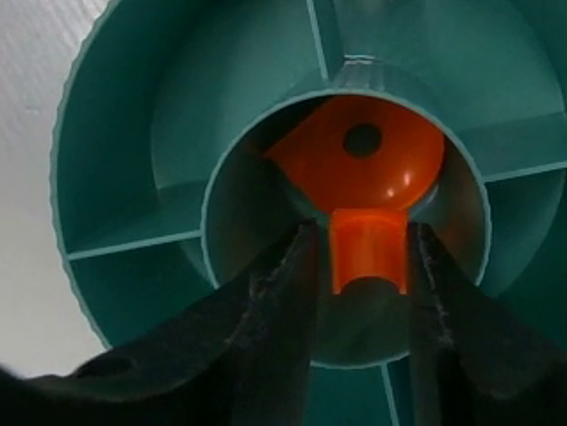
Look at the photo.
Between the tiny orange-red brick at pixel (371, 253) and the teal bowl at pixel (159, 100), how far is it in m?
0.119
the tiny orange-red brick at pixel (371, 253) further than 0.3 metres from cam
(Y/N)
N
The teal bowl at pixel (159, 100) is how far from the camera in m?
0.240
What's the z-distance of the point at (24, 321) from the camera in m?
0.302
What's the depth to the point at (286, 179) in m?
0.216
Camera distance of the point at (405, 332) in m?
0.162
